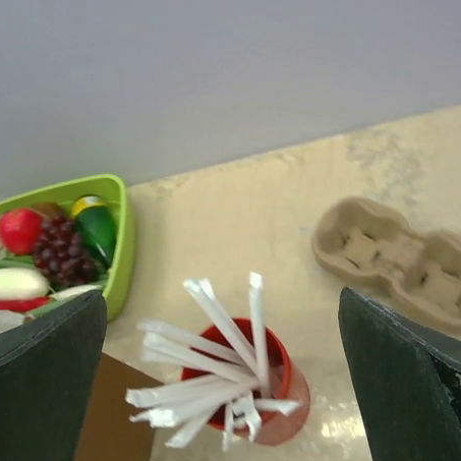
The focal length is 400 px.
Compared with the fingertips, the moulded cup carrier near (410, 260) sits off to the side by 22 cm to the right.
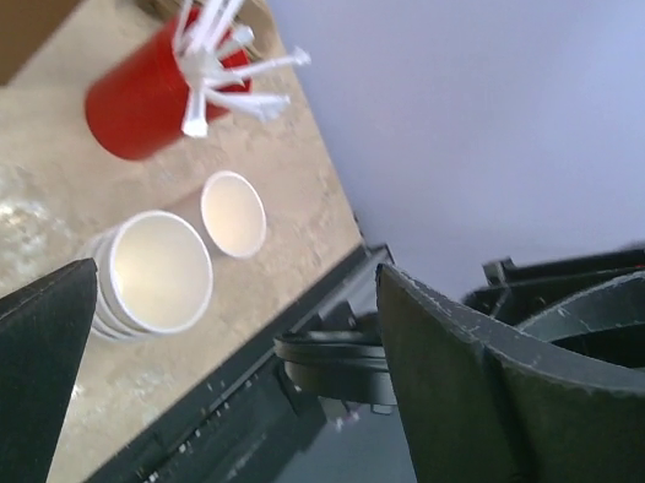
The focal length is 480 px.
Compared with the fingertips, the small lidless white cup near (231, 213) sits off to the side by 2 cm to the left.
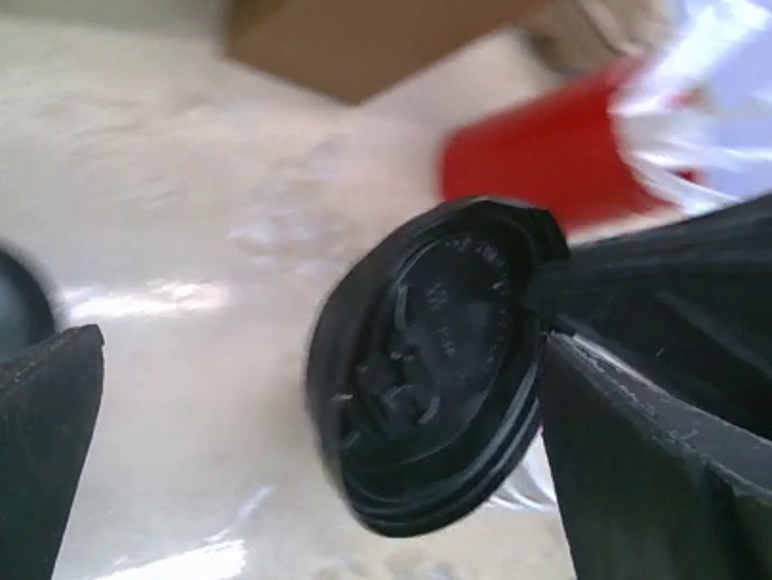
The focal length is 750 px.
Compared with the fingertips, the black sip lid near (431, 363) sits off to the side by 3 cm to the right.
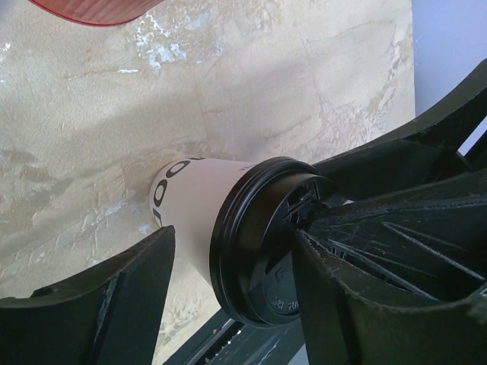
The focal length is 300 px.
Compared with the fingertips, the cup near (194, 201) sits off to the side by 2 cm to the left.
